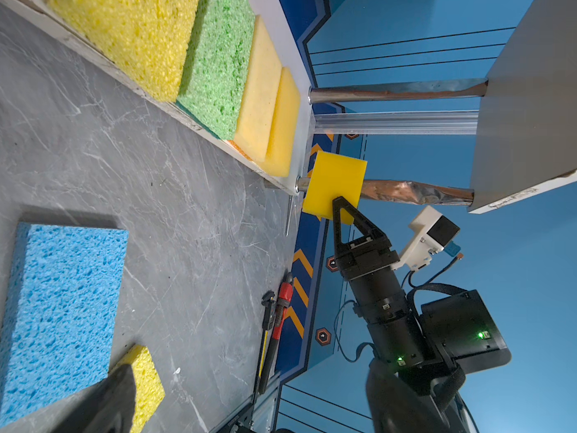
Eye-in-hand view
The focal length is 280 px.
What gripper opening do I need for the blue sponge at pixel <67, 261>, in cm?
7.8
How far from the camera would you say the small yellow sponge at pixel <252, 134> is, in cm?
27.8
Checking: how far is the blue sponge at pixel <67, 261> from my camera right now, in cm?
19.7
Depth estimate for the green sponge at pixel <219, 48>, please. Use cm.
21.7
